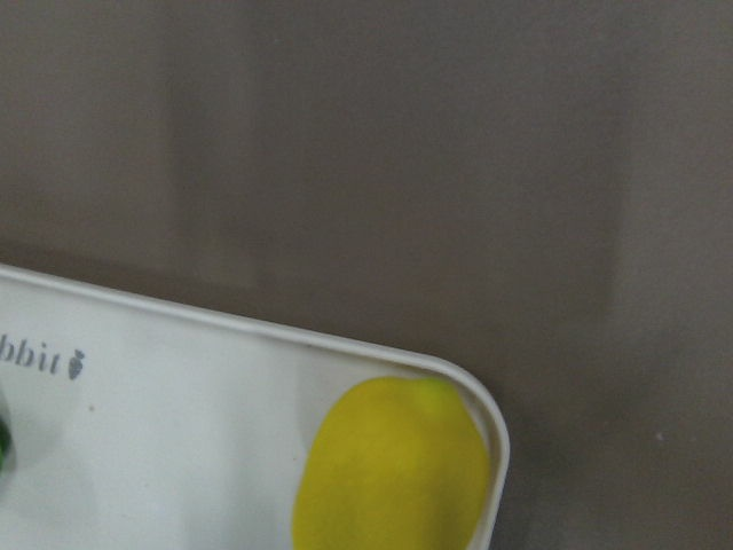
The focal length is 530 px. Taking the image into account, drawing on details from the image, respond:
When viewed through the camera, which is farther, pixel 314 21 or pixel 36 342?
pixel 36 342

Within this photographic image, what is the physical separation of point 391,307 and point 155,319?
0.347ft

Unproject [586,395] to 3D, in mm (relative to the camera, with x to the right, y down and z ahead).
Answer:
(80, 45, 194)

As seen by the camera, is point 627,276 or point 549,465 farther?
point 549,465

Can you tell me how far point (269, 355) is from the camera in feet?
0.728

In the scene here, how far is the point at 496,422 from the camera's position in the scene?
0.194 m

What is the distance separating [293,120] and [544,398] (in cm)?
13.9

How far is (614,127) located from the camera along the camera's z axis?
169 mm

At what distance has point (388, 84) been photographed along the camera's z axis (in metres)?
0.183

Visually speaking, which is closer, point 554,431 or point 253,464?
point 554,431

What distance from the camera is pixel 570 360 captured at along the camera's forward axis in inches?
7.57

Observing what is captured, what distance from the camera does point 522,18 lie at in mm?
167

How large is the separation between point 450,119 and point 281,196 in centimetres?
6.9

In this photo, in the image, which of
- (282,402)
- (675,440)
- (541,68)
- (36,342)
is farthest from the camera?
(36,342)

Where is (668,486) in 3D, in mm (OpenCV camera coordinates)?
(111, 79, 196)

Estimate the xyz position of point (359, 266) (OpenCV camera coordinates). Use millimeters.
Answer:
(-3, -3, 203)

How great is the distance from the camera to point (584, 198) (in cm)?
17.7

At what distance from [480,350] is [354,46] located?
0.118m

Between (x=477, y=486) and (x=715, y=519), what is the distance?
97mm

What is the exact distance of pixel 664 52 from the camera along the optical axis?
0.161m

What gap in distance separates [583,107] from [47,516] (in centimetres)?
32.0

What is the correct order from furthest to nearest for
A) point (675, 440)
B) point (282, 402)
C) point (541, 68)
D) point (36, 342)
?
point (36, 342) > point (282, 402) > point (675, 440) > point (541, 68)

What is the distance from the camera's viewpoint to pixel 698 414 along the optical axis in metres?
0.186
